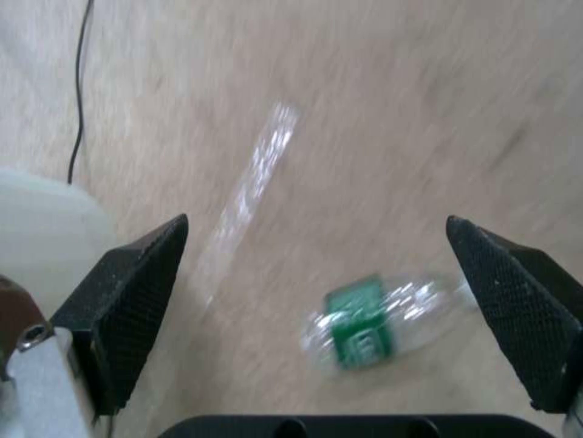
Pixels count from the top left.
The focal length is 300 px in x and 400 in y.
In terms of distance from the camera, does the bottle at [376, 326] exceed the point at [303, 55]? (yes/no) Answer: no
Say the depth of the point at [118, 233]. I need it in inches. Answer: The point at [118, 233] sits about 19.2 in away.
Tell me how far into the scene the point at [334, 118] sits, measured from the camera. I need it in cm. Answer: Roughly 36.9 cm from the viewpoint.
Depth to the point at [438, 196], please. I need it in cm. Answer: The depth is 30.8 cm.
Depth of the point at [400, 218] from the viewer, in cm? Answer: 31.9 cm from the camera.
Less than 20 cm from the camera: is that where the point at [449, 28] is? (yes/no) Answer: no
